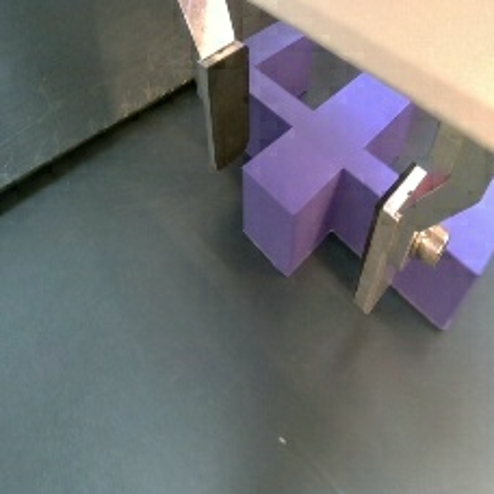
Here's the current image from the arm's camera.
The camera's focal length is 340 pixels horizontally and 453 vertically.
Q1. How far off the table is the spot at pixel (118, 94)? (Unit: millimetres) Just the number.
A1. 16

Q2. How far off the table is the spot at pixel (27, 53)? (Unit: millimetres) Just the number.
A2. 38

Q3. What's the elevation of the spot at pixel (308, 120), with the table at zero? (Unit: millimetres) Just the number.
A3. 30

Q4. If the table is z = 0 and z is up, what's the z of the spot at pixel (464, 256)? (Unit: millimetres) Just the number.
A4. 30

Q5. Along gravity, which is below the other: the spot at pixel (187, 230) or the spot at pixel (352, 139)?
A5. spot at pixel (187, 230)

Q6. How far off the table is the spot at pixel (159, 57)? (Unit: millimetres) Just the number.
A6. 21

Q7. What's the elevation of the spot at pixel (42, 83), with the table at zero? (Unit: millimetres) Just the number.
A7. 29

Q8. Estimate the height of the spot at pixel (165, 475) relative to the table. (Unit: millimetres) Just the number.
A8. 0

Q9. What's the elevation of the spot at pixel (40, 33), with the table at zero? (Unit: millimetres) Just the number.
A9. 41

